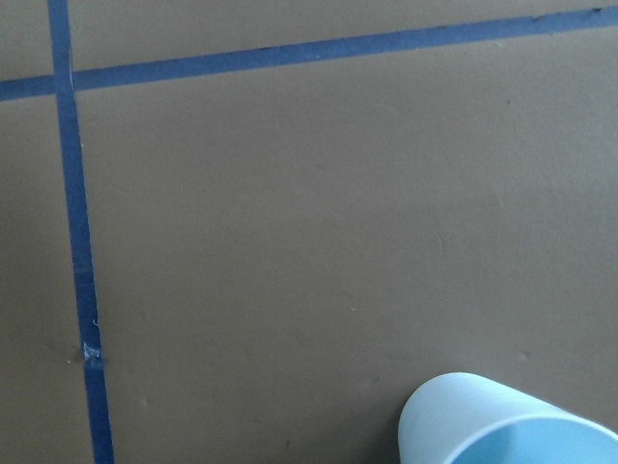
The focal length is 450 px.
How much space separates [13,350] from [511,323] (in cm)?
24.2

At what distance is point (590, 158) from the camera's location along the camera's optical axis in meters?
0.218

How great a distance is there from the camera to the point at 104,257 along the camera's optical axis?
22.0 cm

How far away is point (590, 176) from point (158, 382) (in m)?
0.232

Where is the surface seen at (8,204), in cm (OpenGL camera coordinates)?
(-14.9, 1.5, -22.1)

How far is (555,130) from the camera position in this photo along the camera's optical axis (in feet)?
0.719

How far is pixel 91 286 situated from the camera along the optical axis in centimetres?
21.9

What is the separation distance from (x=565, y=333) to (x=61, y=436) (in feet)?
0.816

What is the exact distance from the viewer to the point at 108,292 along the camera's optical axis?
21.9 cm

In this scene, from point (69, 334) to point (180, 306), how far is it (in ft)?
0.184

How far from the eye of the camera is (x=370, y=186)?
21.9cm

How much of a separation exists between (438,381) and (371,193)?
3.68 inches

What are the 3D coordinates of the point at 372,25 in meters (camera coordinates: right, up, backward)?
(0.031, 0.103, -0.222)

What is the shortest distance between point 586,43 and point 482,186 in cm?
8.9

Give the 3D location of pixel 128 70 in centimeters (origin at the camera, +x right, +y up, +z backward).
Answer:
(-9.0, 8.2, -22.3)

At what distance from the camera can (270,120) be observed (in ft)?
0.726

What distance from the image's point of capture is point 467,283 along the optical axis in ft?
0.712

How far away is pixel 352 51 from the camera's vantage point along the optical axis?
0.728 feet
